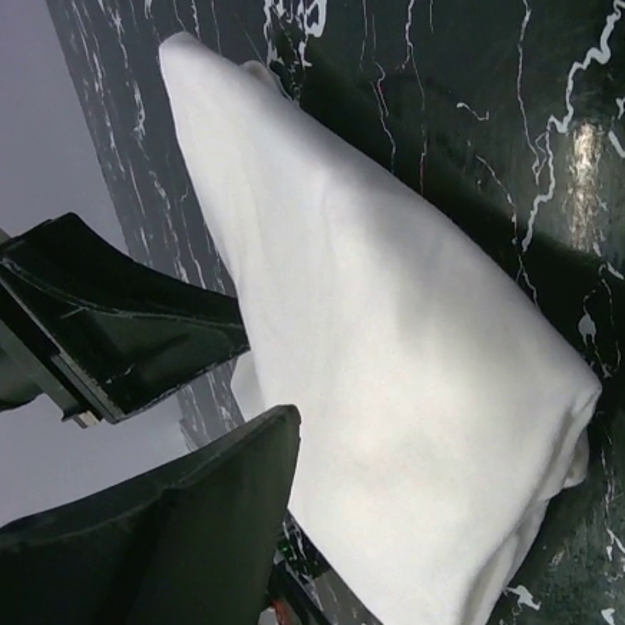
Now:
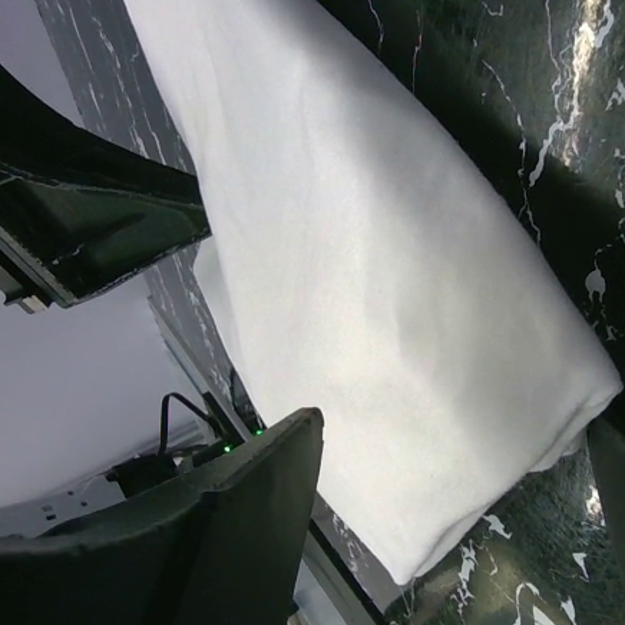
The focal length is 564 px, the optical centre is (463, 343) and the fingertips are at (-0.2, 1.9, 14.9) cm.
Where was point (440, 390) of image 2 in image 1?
[454, 433]
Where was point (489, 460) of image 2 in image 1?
[501, 489]
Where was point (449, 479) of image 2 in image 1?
[468, 523]
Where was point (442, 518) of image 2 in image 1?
[466, 568]
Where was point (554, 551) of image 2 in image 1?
[583, 613]
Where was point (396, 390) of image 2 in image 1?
[414, 446]
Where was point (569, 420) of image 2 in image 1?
[563, 431]
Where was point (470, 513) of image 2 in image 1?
[492, 557]
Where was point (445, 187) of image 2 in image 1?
[440, 251]
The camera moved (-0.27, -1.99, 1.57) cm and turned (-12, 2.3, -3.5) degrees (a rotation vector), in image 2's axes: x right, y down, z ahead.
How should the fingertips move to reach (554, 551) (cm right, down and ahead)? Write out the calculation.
In image 1: (583, 613)
Lens distortion: small
With the camera's turn undone = (583, 613) rotated by (12, -2.3, 3.5) degrees = (540, 483)
Disparity in y = 483 - 551 = -68 px
Pixels from centre = 483 - 343 = 140 px
Depth = (focal length * move down - pixels from centre * move ahead) / disparity = (564 * (-1.99) - 140 * 1.57) / (-68) = (-1122.36 - 219.8) / (-68) = -1342.16 / (-68) = 19.7 cm
Right of the camera = (x - centre x) * depth / focal length = (554 - 463) * 19.7 / 564 = 3.2 cm
Down from the camera = (y - centre y) * depth / focal length = (551 - 343) * 19.7 / 564 = 7.3 cm
Offset = (right, down, depth) - fingertips = (3.2, 7.3, 19.7) - (-0.2, 1.9, 14.9) = (3.4, 5.4, 4.8) cm
Would the fingertips close on that exact spot? no
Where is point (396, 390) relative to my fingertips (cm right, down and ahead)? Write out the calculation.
In image 1: (414, 446)
Lens distortion: small
With the camera's turn undone = (414, 446) rotated by (12, -2.3, 3.5) degrees = (389, 323)
Disparity in y = 323 - 390 = -67 px
Pixels from centre = 323 - 343 = -20 px
Depth = (focal length * move down - pixels from centre * move ahead) / disparity = (564 * (-1.99) - (-20) * 1.57) / (-67) = (-1122.36 - (-31.4)) / (-67) = -1090.96 / (-67) = 16.3 cm
Right of the camera = (x - centre x) * depth / focal length = (396 - 463) * 16.3 / 564 = -1.9 cm
Down from the camera = (y - centre y) * depth / focal length = (390 - 343) * 16.3 / 564 = 1.4 cm
Offset = (right, down, depth) - fingertips = (-1.9, 1.4, 16.3) - (-0.2, 1.9, 14.9) = (-1.7, -0.5, 1.4) cm
Would the fingertips close on that exact spot? maybe
